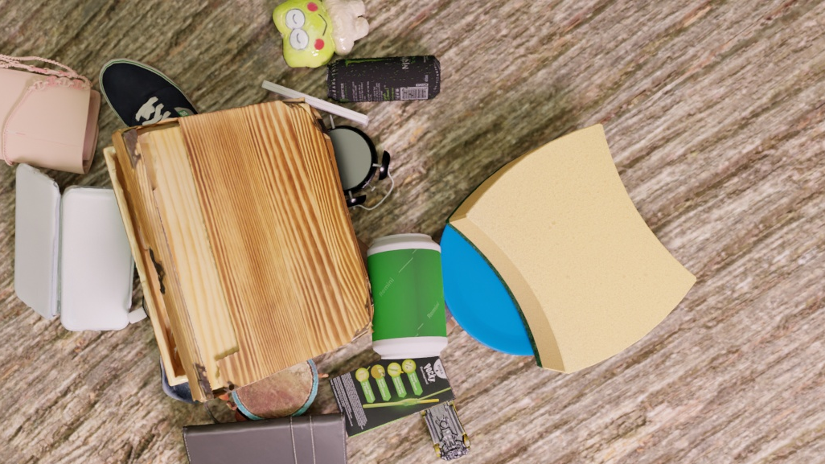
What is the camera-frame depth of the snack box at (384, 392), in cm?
97.2
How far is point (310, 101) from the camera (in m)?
0.917
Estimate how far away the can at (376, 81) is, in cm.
90.6
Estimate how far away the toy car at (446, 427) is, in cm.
98.3
